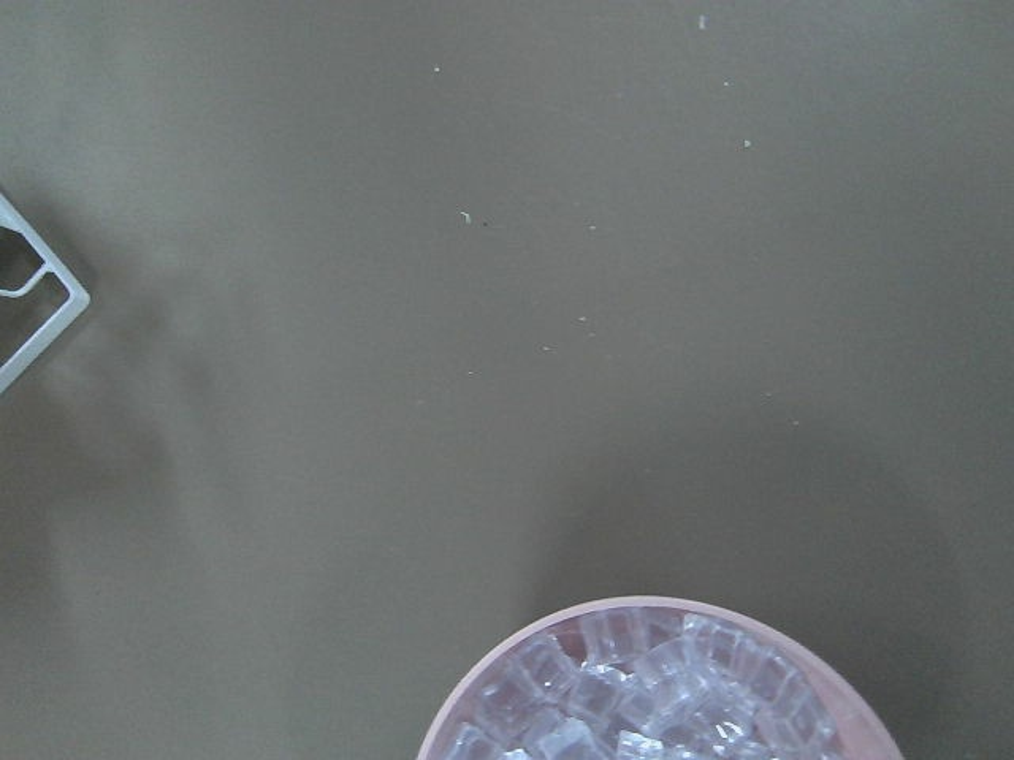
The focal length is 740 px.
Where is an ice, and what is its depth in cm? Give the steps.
Location: (613, 632)
Opposite edges: (585, 640), (643, 632)
Apparent size = sqrt((643 - 585)^2 + (640 - 632)^2) = 59 px
Real size: about 2.5 cm
Depth = focal length * real size / apparent size = 740 * 2.5 / 59 = 31.4 cm
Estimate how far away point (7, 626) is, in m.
0.412
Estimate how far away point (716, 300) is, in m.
0.382
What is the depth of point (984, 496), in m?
0.360
